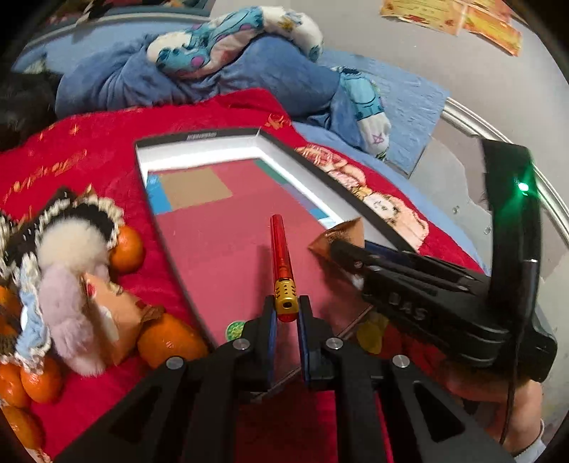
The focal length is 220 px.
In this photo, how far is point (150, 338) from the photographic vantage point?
8.7 centimetres

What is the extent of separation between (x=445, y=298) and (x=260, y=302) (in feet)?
0.394

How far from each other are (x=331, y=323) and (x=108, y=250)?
0.175m

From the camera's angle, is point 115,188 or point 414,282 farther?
point 115,188

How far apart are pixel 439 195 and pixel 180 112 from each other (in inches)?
33.15

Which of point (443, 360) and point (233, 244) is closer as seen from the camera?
point (443, 360)

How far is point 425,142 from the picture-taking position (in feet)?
1.978

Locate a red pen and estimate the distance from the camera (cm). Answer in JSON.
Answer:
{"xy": [280, 256], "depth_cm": 12.2}

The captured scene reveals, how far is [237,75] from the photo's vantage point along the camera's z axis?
1.498 ft

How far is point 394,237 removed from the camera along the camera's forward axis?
22.0 centimetres

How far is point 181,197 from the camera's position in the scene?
208 mm

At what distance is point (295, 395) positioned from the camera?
0.116 m

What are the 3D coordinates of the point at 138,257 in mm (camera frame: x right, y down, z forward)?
(-116, 10, 144)

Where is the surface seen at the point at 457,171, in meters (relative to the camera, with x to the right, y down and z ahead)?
(0.596, -0.254, 0.545)

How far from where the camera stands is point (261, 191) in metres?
0.253

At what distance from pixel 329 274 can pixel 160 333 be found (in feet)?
0.479

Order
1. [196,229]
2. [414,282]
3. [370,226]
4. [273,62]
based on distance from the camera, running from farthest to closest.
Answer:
[273,62], [370,226], [196,229], [414,282]

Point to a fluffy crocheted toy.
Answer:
[67,270]

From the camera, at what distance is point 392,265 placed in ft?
0.391
